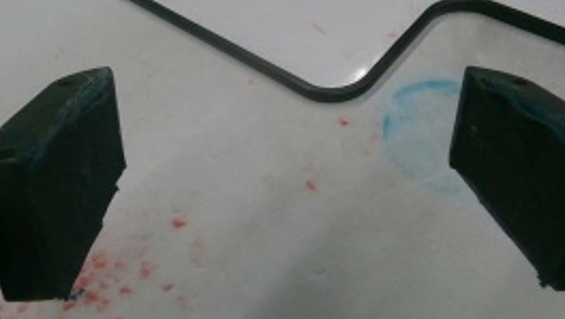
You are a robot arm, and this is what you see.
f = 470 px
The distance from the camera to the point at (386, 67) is 18.3 cm.
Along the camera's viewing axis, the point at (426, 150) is 16.3 cm out.
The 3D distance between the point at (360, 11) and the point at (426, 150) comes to 7.2 cm.
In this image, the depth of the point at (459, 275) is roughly 13.9 cm.
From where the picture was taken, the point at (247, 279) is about 14.2 cm away.
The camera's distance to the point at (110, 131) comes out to 10.2 cm.
